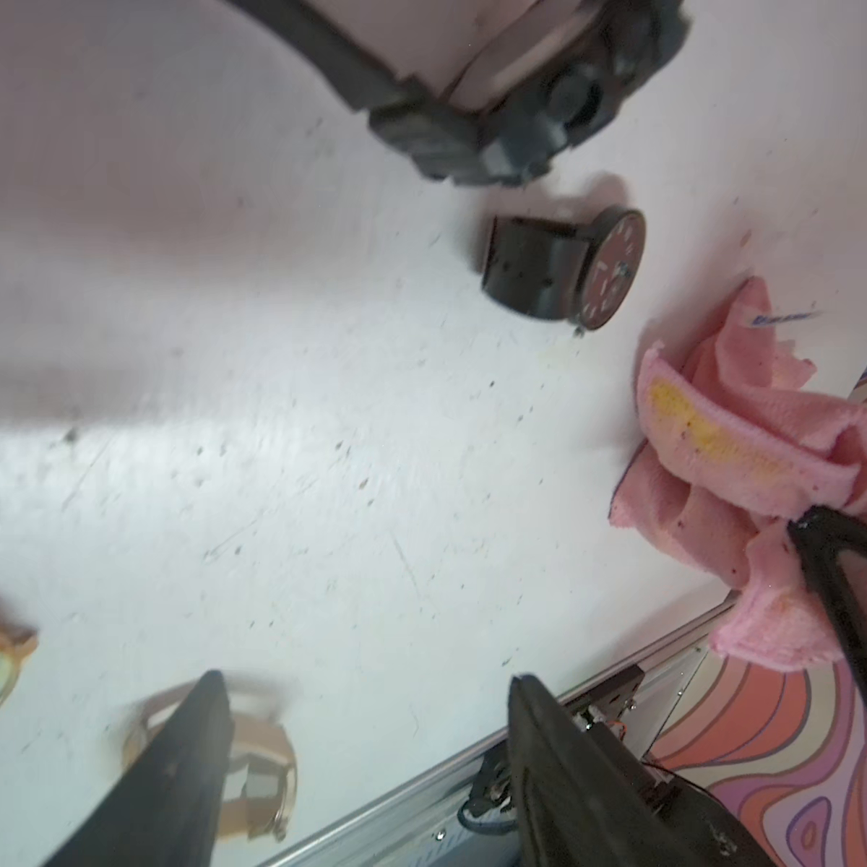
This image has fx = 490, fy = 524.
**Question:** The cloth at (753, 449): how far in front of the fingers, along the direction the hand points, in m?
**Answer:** 0.108m.

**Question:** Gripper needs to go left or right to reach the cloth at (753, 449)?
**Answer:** Right.

